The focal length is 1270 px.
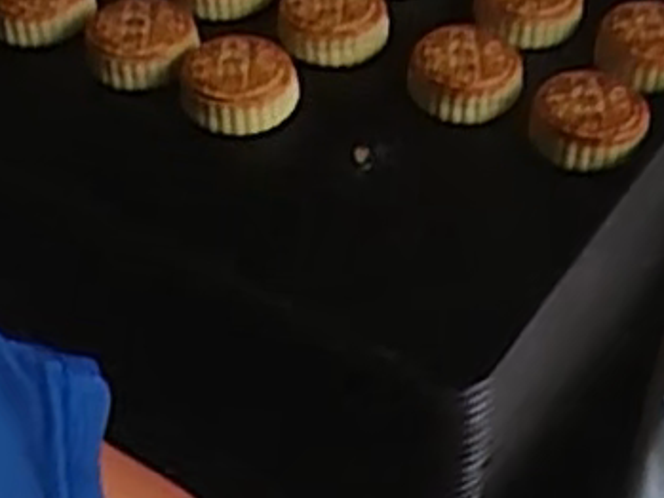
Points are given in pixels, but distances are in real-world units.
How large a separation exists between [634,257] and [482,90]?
0.481 feet

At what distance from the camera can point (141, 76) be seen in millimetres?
867

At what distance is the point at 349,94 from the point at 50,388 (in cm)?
62.5

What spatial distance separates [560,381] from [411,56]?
0.241m

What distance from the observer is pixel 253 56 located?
2.770 feet

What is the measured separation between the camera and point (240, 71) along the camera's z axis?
836 mm

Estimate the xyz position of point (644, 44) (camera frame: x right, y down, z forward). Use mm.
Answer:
(209, -137, 837)

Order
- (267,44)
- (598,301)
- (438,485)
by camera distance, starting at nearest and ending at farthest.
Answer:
(438,485) → (598,301) → (267,44)

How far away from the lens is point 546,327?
28.08 inches

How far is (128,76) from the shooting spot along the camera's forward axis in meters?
0.860

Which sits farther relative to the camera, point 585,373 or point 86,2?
point 86,2

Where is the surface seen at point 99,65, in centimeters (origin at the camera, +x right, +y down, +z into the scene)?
(-15.5, -12.3, 86.4)

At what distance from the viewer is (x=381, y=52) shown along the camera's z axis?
88.1 centimetres

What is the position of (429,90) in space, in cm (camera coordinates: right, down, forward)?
(6.4, -10.5, 83.4)

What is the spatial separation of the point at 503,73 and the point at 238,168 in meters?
0.188

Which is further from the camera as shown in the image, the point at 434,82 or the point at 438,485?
the point at 434,82

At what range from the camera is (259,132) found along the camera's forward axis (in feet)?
2.718

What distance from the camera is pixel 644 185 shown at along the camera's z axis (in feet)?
2.474

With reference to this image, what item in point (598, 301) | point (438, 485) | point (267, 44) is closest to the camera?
point (438, 485)

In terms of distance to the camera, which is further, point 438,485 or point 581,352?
point 581,352

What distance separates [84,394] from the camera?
10.47 inches

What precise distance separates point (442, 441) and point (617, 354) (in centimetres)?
20.5
